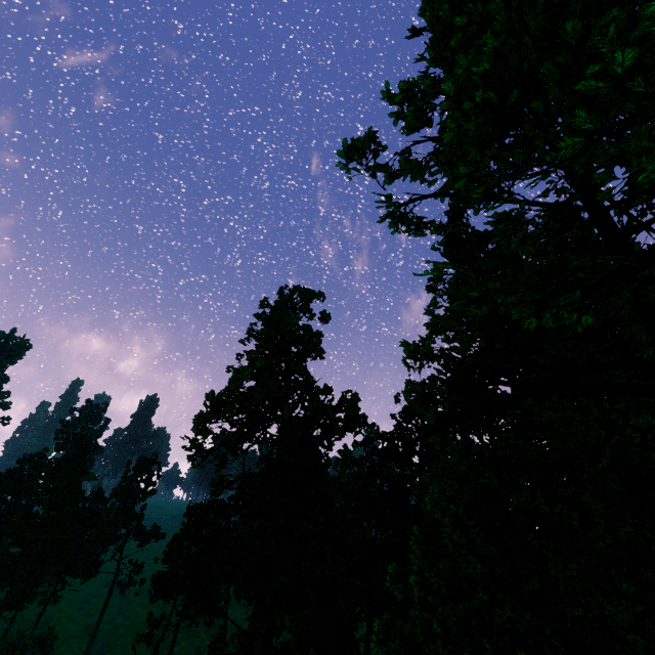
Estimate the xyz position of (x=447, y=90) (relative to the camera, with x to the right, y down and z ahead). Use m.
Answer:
(2.52, -4.96, 6.86)

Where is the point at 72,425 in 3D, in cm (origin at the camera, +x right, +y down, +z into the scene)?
(-5497, 2104, 7050)

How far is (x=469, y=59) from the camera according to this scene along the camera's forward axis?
6.57 metres

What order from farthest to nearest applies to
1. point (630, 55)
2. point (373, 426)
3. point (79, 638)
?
1. point (79, 638)
2. point (373, 426)
3. point (630, 55)

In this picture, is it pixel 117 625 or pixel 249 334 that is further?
pixel 117 625

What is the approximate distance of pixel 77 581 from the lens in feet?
242

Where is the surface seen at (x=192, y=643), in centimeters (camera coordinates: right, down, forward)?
(-2371, 5561, 5769)

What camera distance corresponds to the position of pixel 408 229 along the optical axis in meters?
12.0

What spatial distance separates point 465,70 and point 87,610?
99618mm

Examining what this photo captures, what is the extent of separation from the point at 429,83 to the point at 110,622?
94.5 metres

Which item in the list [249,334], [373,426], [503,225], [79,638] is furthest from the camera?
[79,638]

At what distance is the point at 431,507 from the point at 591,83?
11212mm

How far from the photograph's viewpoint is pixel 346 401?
35.7m

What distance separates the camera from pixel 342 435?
40.3 meters

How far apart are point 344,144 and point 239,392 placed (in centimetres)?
2626

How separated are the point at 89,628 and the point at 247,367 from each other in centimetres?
6645

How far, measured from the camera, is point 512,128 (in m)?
11.0

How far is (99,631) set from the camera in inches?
2357

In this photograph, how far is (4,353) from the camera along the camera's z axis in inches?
3007

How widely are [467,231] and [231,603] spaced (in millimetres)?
88511

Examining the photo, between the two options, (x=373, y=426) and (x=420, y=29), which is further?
(x=373, y=426)

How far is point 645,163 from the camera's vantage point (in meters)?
3.22
